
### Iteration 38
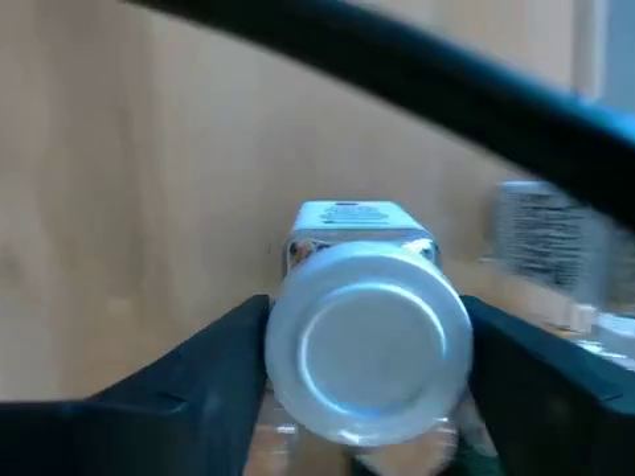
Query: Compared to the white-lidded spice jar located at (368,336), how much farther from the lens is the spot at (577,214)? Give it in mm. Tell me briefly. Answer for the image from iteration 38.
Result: 60 millimeters more distance.
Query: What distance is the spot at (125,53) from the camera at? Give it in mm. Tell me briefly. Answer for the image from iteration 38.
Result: Close to 217 millimeters.

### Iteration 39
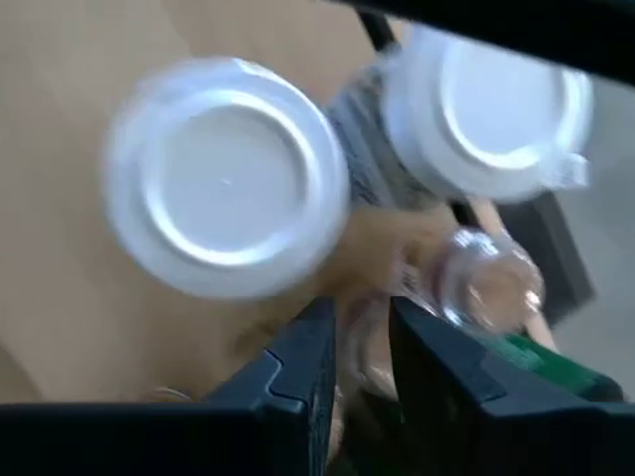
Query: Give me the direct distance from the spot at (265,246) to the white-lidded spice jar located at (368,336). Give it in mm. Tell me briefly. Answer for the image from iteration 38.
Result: Looks like 114 millimeters.
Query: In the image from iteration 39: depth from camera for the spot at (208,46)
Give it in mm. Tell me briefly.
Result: Estimated at 176 millimeters.
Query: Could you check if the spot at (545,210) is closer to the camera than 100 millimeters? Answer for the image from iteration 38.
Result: No
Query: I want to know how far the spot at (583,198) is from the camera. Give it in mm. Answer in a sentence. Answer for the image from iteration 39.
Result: I'd say 1206 millimeters.
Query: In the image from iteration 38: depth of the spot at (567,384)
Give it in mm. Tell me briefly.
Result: Maybe 63 millimeters.
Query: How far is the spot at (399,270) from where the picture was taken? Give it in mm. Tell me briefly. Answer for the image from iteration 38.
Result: Maybe 86 millimeters.
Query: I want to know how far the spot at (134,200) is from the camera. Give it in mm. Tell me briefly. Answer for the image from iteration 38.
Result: Somewhere near 227 millimeters.
